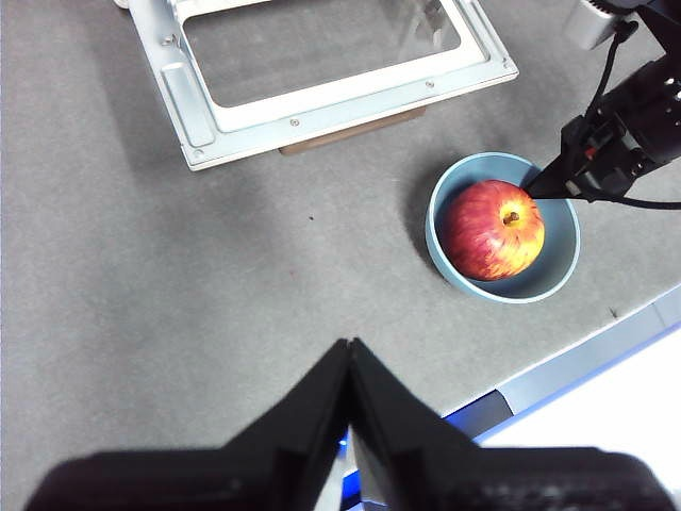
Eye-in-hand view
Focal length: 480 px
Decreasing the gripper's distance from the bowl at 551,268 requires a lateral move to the right.
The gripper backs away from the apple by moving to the left.
